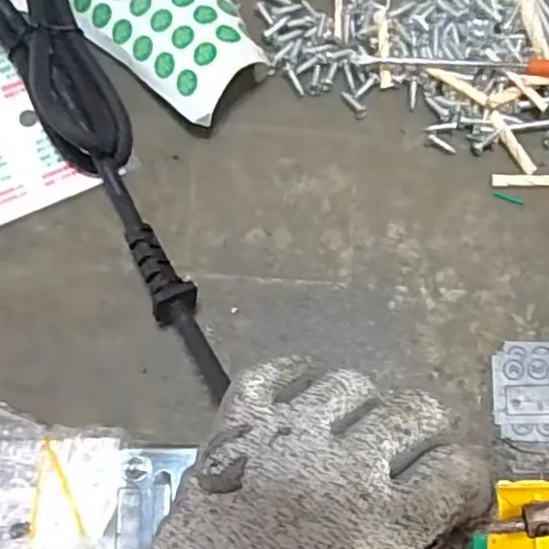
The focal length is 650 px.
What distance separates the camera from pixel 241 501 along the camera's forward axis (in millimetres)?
172

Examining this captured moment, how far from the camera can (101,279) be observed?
27.9 centimetres

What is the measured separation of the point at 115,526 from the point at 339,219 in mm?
153

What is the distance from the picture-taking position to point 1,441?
23.3 cm

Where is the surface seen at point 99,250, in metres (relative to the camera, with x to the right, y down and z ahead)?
(-0.070, -0.008, 0.282)

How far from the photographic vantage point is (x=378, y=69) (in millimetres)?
300

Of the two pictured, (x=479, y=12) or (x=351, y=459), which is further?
(x=479, y=12)

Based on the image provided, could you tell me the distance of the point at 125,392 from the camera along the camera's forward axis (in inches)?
10.46

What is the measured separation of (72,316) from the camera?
0.901ft

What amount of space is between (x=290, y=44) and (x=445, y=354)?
150mm

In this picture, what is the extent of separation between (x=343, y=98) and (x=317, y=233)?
6.2 centimetres

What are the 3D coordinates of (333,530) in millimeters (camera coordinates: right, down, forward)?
(15, 64, 155)

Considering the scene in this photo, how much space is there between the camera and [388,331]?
0.271 metres

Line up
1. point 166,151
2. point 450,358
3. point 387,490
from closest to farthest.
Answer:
point 387,490, point 450,358, point 166,151

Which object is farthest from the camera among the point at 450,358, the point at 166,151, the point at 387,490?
the point at 166,151

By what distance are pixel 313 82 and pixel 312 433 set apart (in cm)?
17.2

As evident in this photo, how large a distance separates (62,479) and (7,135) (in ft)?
0.486

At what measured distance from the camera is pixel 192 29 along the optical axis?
11.28 inches

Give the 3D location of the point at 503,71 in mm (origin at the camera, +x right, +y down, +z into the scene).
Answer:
(100, -87, 295)

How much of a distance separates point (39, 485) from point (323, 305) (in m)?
0.129

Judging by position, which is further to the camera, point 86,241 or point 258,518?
point 86,241

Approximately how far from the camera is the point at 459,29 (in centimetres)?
30.1
